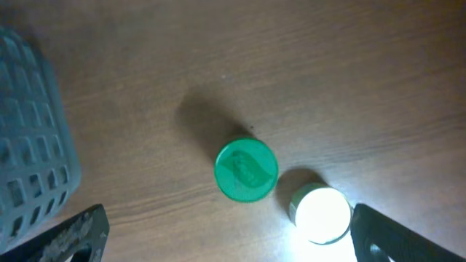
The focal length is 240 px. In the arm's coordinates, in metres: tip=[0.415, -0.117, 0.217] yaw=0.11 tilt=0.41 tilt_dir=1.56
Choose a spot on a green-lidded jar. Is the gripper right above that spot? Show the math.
Green-lidded jar: pixel (246, 164)
Where the gripper would land: (224, 161)
Offset right in the image ≈ 0.023 m
Offset up in the image ≈ -0.003 m
Image right, in the arm's axes = (cos(yaw), sin(yaw)) = (cos(0.11), sin(0.11)) = (0.994, 0.110)
Image up, in the arm's axes = (-sin(yaw), cos(yaw)) = (-0.110, 0.994)
Move = offset right × image right + offset up × image up = 0.023 × (0.994, 0.110) + (-0.003) × (-0.110, 0.994) = (0.023, 0.000) m
Target = tip + move = (0.415, -0.117) + (0.023, 0.000) = (0.438, -0.117) m
Length of the move = √(0.023² + 0.000²) = 0.023 m
Lined up (within 0.02 m)? 0.023 ≥ 0.02, so no
